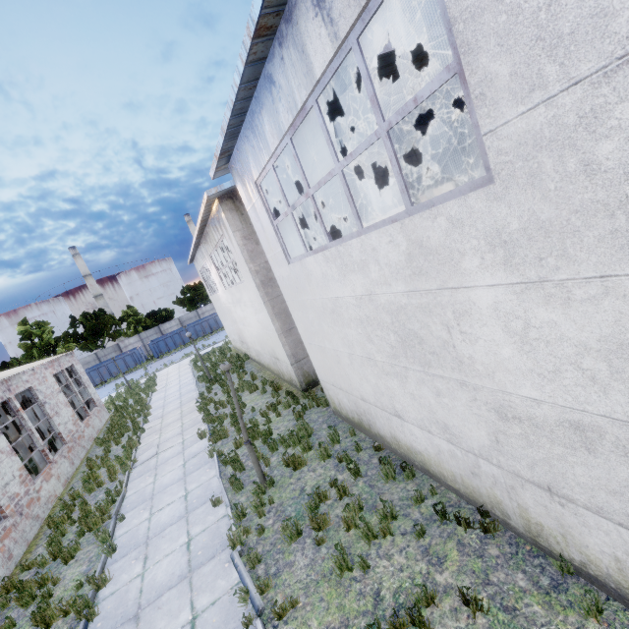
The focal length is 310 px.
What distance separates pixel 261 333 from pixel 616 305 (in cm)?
1290

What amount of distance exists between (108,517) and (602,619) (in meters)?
11.3

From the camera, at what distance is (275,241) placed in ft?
26.1

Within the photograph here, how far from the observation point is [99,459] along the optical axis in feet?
47.5

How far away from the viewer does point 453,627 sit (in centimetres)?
396

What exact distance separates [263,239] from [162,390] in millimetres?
18547

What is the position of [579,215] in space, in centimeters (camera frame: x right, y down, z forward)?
(200, -74, 237)

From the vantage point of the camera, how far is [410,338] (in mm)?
4852

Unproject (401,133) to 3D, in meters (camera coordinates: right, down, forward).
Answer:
(2.92, -6.08, 10.55)

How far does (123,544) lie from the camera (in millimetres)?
8016

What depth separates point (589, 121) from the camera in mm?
2105

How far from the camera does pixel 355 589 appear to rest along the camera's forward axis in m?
4.84

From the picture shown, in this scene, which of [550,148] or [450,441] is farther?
[450,441]

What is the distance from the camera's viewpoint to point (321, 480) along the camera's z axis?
24.3 ft

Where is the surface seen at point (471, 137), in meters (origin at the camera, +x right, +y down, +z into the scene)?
(6.02, -6.81, 12.08)

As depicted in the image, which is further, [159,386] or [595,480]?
[159,386]

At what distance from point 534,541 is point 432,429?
187 cm

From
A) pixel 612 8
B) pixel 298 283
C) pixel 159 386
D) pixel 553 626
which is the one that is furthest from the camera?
pixel 159 386

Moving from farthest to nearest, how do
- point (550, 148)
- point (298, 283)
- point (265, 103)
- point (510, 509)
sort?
point (298, 283)
point (265, 103)
point (510, 509)
point (550, 148)

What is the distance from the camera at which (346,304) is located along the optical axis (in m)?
6.16

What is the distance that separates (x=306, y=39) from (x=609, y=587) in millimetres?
7529

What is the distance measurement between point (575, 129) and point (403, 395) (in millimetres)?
4545

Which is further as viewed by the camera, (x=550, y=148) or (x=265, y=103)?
(x=265, y=103)
